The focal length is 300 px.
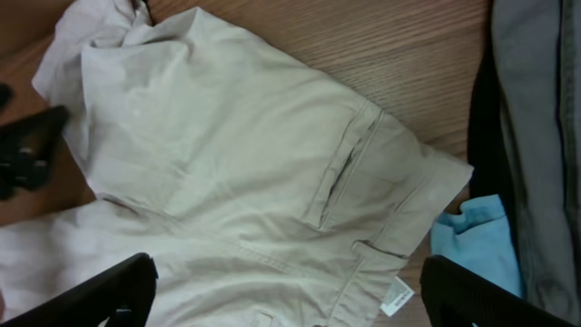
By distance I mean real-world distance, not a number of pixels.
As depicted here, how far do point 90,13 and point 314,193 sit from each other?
357 mm

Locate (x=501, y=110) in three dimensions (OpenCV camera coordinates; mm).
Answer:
(173, -42, 236)

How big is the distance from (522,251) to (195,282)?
327mm

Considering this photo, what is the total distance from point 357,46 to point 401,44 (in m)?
0.041

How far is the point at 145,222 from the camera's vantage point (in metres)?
0.354

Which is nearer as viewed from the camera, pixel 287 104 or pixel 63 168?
pixel 287 104

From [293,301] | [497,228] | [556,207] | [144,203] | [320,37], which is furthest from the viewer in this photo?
[144,203]

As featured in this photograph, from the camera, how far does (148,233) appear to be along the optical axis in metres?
0.351

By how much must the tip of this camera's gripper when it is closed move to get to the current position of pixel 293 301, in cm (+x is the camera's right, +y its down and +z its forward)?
(0.7, 11.7, 22.6)

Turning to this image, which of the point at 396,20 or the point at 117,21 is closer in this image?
the point at 396,20

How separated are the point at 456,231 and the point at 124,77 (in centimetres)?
38.7

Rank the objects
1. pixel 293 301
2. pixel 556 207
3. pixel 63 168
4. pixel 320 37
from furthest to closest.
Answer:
pixel 63 168, pixel 293 301, pixel 320 37, pixel 556 207

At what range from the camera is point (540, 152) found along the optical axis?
0.215 meters

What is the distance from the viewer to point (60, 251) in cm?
38.6

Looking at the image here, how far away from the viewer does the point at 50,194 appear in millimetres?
416

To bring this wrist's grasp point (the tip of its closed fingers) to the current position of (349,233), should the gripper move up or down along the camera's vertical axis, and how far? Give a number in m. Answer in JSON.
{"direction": "down", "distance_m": 0.038}

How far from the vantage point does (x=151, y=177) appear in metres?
0.350

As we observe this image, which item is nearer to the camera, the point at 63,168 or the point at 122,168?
the point at 122,168

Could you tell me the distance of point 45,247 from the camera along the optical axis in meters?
0.388

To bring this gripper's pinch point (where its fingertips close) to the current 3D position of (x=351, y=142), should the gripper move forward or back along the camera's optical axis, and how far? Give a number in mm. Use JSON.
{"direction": "forward", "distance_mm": 195}

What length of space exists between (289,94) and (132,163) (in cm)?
20.9

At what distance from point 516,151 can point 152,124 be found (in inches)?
14.15

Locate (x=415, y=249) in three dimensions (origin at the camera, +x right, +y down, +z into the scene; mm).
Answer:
(122, 84, 282)

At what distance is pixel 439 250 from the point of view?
0.273 meters

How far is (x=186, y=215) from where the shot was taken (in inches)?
13.37

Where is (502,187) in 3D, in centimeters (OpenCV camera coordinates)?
(18.1, 2.1, 24.6)

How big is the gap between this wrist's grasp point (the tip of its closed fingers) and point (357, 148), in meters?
0.212
